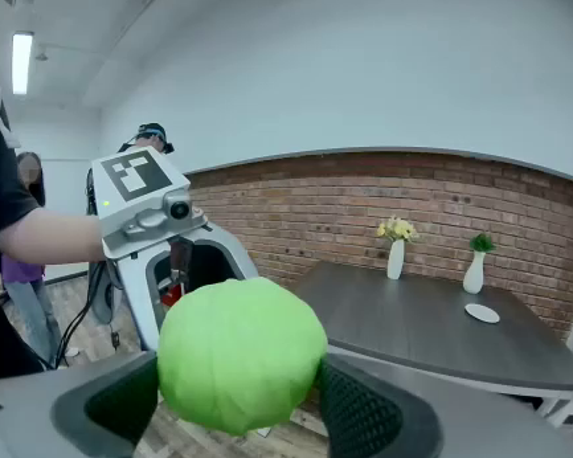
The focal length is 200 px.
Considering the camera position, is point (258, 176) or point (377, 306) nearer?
point (377, 306)

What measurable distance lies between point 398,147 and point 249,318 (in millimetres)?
1216

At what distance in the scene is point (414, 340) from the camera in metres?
0.51

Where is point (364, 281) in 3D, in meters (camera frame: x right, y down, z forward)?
(0.401, 0.253, 0.995)

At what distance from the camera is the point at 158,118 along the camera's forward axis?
175.3 cm

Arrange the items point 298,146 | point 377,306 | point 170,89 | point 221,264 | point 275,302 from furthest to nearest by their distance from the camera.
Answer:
point 170,89
point 298,146
point 377,306
point 221,264
point 275,302

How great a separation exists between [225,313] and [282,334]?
1.00 inches

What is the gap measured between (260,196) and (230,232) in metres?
0.41

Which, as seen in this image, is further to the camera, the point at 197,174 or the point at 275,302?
the point at 197,174

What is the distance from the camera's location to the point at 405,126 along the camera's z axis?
0.98 m

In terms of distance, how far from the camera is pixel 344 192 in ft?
4.18

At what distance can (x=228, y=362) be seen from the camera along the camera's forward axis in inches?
2.44

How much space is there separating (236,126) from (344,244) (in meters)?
1.11

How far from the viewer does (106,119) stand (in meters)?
2.37

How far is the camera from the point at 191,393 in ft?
0.18

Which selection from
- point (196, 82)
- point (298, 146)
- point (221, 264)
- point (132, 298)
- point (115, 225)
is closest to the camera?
point (132, 298)

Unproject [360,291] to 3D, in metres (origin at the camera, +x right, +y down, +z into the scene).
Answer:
(0.337, 0.269, 0.869)

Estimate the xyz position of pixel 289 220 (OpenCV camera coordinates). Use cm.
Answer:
(2.0, -6.1, 143.9)

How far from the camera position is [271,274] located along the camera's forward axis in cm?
152.2

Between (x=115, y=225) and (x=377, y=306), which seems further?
(x=377, y=306)

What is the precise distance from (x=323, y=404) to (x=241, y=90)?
5.569 feet

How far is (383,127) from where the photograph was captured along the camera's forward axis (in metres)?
1.02

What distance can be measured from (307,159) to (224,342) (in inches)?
54.58
